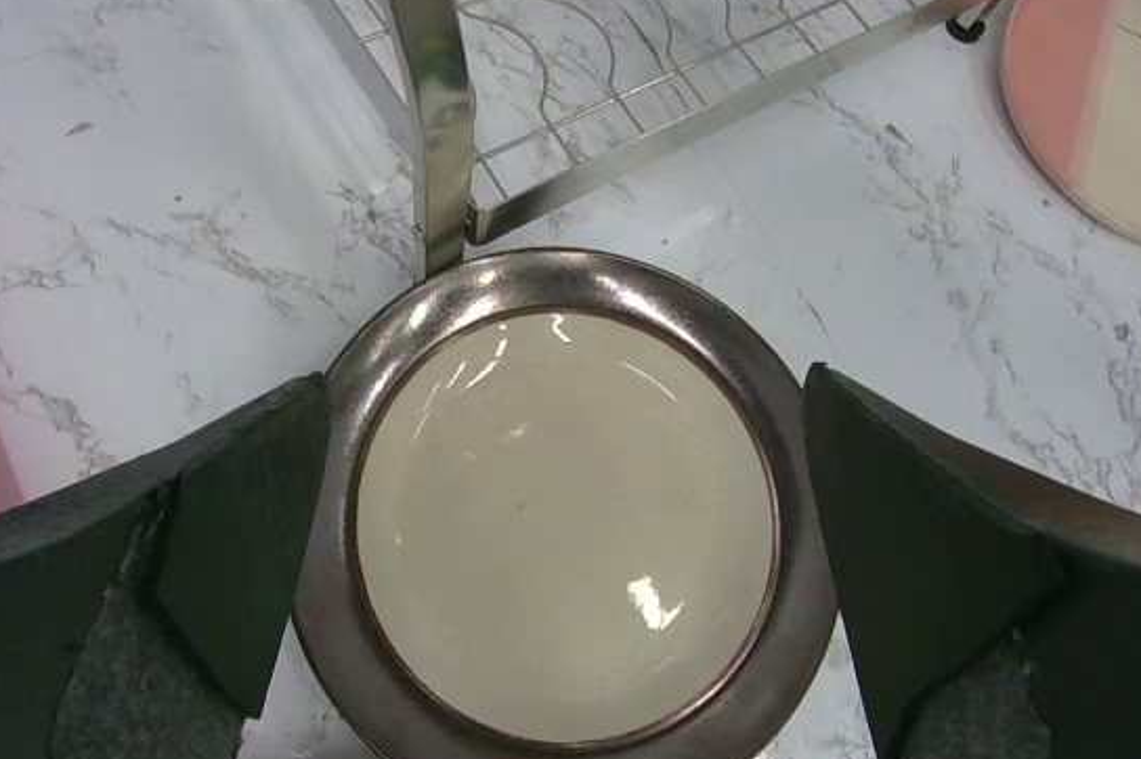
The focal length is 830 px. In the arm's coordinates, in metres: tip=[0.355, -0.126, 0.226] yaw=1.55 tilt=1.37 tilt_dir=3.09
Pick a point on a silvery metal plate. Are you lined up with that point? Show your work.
Silvery metal plate: at (571, 550)
Going straight down, the gripper lands at: (500, 576)
Gap right in the picture ≈ 0.030 m
Gap up in the picture ≈ 0.011 m
Picture right, in the arm's axes = (cos(yaw), sin(yaw)) = (cos(1.55), sin(1.55)) = (0.021, 1.000)
Picture up, in the arm's axes = (-sin(yaw), cos(yaw)) = (-1.000, 0.021)
Move = gap right * picture right + gap up * picture up = 0.030 * (0.021, 1.000) + 0.011 * (-1.000, 0.021) = (-0.010, 0.030) m
Target = tip + move = (0.355, -0.126) + (-0.010, 0.030) = (0.345, -0.096) m
Distance to move = sqrt((-0.010)^2 + 0.030^2) = 0.032 m
Lined up (within 0.02 m)? 0.032 >= 0.02, so no
